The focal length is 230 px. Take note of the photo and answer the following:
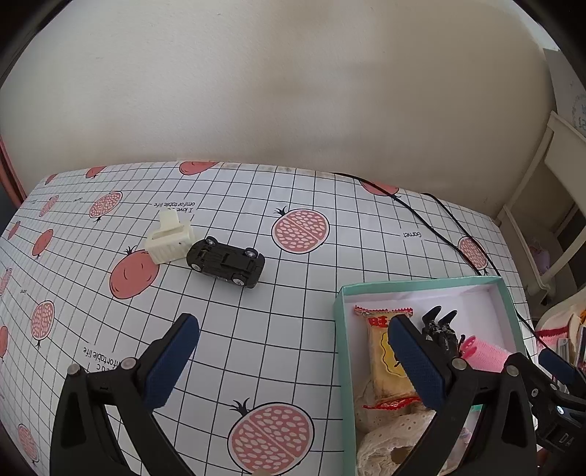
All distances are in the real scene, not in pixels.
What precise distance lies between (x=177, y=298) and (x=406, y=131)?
1.370ft

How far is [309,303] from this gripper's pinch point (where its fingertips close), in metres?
0.075

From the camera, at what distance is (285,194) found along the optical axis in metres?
0.293

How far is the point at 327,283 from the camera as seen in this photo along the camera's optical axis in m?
0.216

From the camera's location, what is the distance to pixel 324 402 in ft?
0.489

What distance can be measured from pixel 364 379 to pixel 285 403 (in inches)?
2.63

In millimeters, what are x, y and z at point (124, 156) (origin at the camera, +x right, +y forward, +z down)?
(-412, 402, -236)

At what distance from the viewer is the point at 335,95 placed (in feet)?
0.953

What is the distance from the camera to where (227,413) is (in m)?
0.139

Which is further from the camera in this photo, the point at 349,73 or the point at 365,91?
the point at 365,91

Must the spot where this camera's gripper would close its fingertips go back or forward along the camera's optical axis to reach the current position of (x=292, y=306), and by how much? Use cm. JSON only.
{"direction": "forward", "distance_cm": 6.9}

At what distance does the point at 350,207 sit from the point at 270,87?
0.237 meters

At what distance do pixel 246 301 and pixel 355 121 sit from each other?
0.326m

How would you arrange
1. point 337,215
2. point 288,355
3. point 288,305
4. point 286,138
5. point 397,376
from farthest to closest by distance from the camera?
1. point 286,138
2. point 337,215
3. point 288,305
4. point 288,355
5. point 397,376

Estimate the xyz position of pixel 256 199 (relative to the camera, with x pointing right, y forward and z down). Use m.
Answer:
(-0.046, 0.285, -0.068)

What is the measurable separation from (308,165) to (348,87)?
0.169m

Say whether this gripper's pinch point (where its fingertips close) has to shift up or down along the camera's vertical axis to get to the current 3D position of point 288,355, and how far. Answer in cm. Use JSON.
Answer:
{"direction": "down", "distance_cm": 5.1}

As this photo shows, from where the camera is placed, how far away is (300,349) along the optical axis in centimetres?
17.6

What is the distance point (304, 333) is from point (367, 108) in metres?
0.343

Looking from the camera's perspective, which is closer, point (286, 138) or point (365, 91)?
point (365, 91)

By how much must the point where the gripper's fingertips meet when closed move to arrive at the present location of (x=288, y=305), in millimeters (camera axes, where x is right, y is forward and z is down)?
(-3, 70, 14)

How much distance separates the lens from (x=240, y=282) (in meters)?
0.186

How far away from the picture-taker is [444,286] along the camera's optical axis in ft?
0.640

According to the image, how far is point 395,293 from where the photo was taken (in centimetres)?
19.5

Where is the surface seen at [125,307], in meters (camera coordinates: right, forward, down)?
(-0.173, 0.181, 0.058)

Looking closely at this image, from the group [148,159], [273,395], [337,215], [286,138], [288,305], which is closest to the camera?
[273,395]
